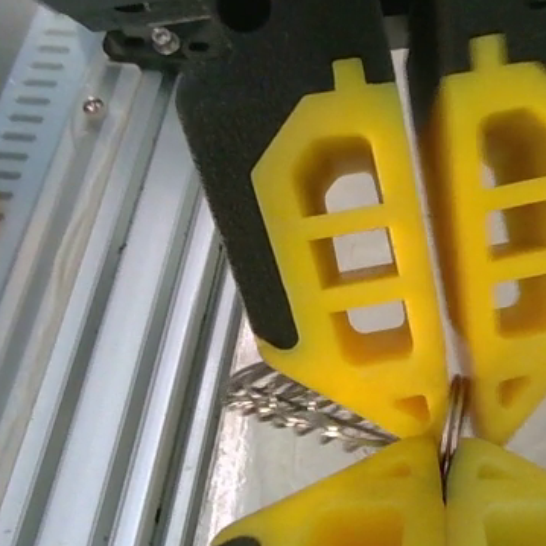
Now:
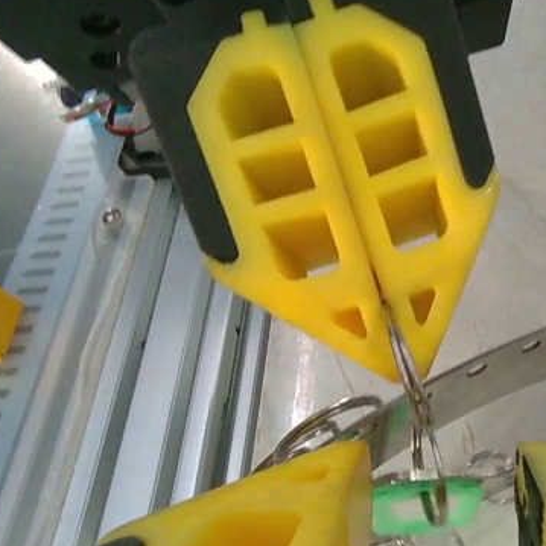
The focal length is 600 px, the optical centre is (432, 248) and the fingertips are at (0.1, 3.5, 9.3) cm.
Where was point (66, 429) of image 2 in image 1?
[38, 330]
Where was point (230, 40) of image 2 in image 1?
[315, 97]
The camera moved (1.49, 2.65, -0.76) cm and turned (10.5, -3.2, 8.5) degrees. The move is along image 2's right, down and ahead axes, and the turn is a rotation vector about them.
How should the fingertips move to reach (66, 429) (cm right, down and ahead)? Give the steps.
Same point in image 1: (38, 330)
Lens distortion: small
Corrected for the turn = (38, 330) rotated by (-10.5, 3.2, -8.5) degrees = (90, 498)
Shift in y = 498 - 429 = 69 px
Pixels from centre = 498 - 248 = 250 px
Depth = (focal length * move down - pixels from centre * move ahead) / shift = (600 * 2.65 - 250 * (-0.76)) / 69 = (1590 - (-190)) / 69 = 1780 / 69 = 25.8 cm
Right of the camera ~ -16.0 cm
Down from the camera ~ 7.9 cm
Offset = (right, down, depth) - fingertips = (-16.0, 7.9, 25.8) - (0.1, 3.5, 9.3) = (-16.1, 4.4, 16.5) cm
Between the fingers? no
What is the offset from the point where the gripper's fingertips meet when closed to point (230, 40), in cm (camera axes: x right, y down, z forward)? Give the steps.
Same point in image 1: (315, 97)
Lens distortion: small
Corrected for the turn = (315, 97) rotated by (-10.5, 3.2, -8.5) degrees = (340, 226)
Shift in y = 226 - 40 = 186 px
Pixels from centre = 226 - 248 = -22 px
Depth = (focal length * move down - pixels from centre * move ahead) / shift = (600 * 2.65 - (-22) * (-0.76)) / 186 = (1590 - 16.72) / 186 = 1573.28 / 186 = 8.5 cm
Right of the camera = (x - centre x) * depth / focal length = (230 - 432) * 8.5 / 600 = -2.9 cm
Down from the camera = (y - centre y) * depth / focal length = (40 - 248) * 8.5 / 600 = -2.9 cm
Offset = (right, down, depth) - fingertips = (-2.9, -2.9, 8.5) - (0.1, 3.5, 9.3) = (-3.0, -6.4, -0.8) cm
Between the fingers? no
